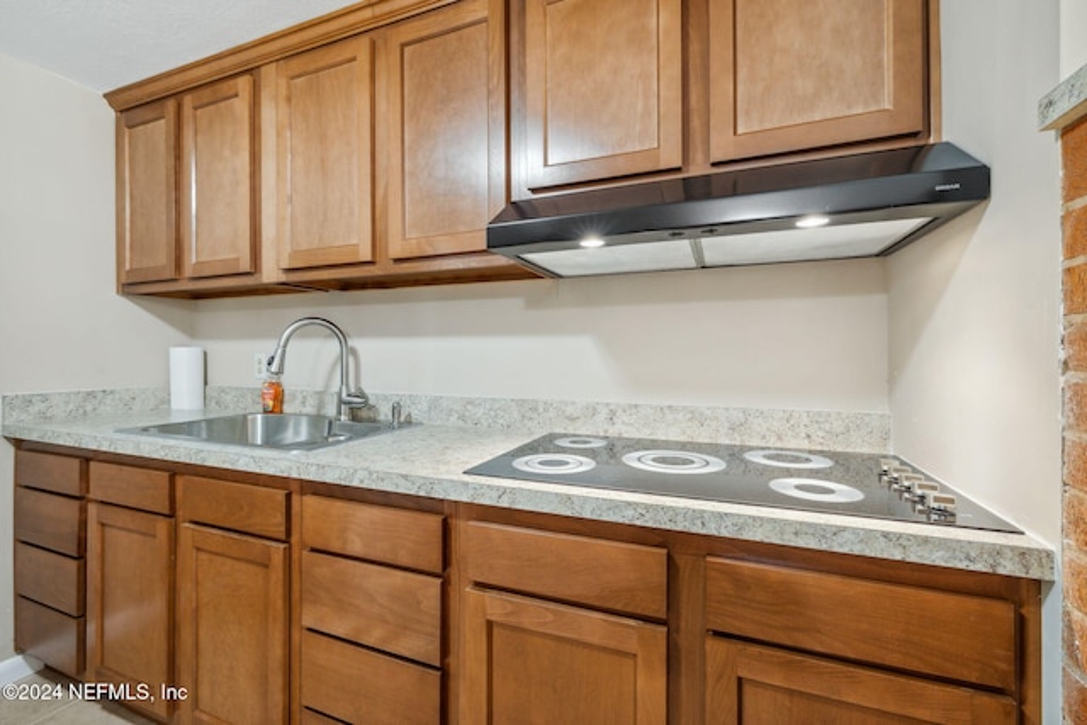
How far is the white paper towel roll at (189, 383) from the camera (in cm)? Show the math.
Opposite edges: (187, 346), (187, 412)
True size ≈ 29.3 cm
Size in the image = 412 - 346 = 66 px
Focal length ≈ 490 px
Depth = focal length × true size / size in the image = 490 × 29.3 / 66 = 217.5 cm
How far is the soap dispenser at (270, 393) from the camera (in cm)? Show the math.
Opposite edges: (272, 372), (272, 413)
True size ≈ 16.9 cm
Size in the image = 413 - 372 = 41 px
Depth = focal length × true size / size in the image = 490 × 16.9 / 41 = 202.0 cm
